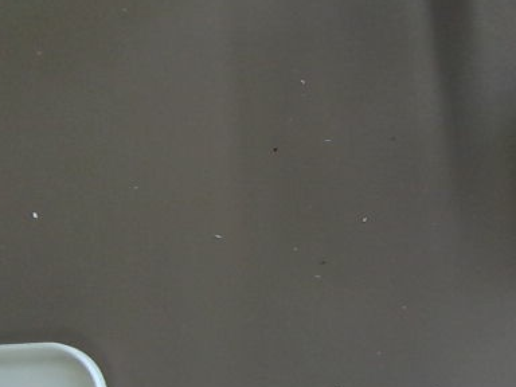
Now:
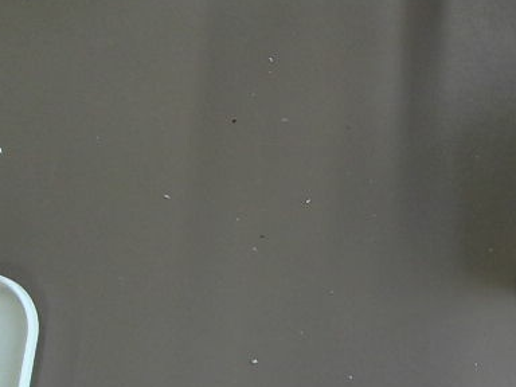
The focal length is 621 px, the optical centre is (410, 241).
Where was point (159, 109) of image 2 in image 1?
[195, 148]
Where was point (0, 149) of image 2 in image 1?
[35, 214]
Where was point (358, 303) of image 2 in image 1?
[432, 314]
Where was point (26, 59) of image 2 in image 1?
[47, 117]
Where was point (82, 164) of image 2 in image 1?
[124, 216]
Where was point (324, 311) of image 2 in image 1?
[399, 327]
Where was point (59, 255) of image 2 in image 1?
[116, 313]
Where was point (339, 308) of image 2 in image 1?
[414, 322]
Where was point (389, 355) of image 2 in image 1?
[472, 362]
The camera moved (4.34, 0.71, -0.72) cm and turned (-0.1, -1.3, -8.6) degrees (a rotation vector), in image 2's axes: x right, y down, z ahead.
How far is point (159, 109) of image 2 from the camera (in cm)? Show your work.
Match in image 1: (195, 148)
Lens distortion: small
With the camera's turn undone = (195, 148) rotated by (0.1, 1.3, 8.6) degrees = (227, 118)
Disparity in x = 227 - 159 = 68 px
Pixels from centre = 227 - 410 = -183 px
Depth = (focal length * move right - pixels from centre * move ahead) / disparity = (621 * 4.34 - (-183) * (-0.72)) / 68 = (2695.14 - 131.76) / 68 = 2563.38 / 68 = 37.7 cm
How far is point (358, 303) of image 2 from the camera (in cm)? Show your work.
Match in image 1: (432, 314)
Lens distortion: small
With the camera's turn undone = (432, 314) rotated by (0.1, 1.3, 8.6) degrees = (435, 316)
Disparity in x = 435 - 358 = 77 px
Pixels from centre = 435 - 410 = 25 px
Depth = (focal length * move right - pixels from centre * move ahead) / disparity = (621 * 4.34 - 25 * (-0.72)) / 77 = (2695.14 - (-18)) / 77 = 2713.14 / 77 = 35.2 cm
